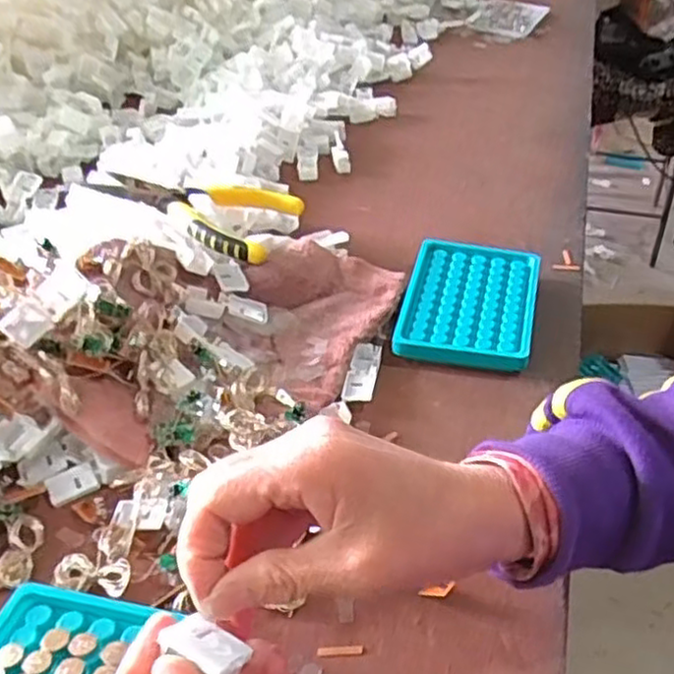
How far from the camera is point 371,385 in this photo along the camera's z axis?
48.6cm

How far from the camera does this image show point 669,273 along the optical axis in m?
1.850

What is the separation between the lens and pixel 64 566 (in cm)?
38.7

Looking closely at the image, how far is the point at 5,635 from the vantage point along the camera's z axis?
33.3 centimetres

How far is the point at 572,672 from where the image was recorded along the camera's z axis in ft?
3.373

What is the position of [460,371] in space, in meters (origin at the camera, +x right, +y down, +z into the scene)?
(0.090, 0.027, 0.505)

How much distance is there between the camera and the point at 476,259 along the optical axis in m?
0.584

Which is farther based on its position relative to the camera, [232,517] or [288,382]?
[288,382]

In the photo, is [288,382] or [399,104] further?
[399,104]

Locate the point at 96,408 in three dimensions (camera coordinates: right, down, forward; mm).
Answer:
(-135, 47, 443)

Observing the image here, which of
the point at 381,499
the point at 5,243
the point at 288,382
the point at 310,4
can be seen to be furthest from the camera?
the point at 310,4

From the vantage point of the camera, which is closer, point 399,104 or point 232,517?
point 232,517

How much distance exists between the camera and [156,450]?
0.426 metres

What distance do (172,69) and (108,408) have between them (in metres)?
0.576

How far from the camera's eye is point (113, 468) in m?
0.437

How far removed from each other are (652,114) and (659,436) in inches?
62.59

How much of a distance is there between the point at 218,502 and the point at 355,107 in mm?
680

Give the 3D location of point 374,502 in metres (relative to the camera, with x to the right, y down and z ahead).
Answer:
(0.014, 0.058, 0.241)

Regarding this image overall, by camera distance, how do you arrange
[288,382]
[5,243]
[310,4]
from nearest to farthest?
1. [288,382]
2. [5,243]
3. [310,4]

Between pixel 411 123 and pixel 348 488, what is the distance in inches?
26.66

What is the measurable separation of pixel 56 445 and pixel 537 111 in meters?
0.643

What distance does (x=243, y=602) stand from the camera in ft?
0.807

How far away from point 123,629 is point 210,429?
5.51 inches
